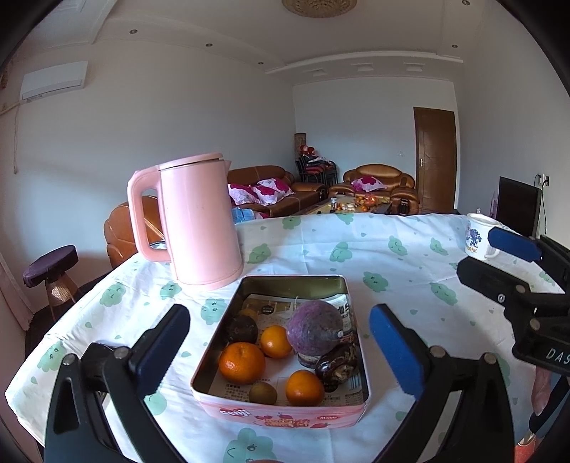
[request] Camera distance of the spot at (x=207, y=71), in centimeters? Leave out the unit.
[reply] 230.8
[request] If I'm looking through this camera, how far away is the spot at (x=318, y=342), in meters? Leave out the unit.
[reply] 0.164
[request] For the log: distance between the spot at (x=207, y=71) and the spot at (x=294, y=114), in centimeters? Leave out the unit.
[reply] 244.5
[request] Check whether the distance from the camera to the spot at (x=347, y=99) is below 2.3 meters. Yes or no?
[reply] no
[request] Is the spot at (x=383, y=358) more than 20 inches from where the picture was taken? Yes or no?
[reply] no
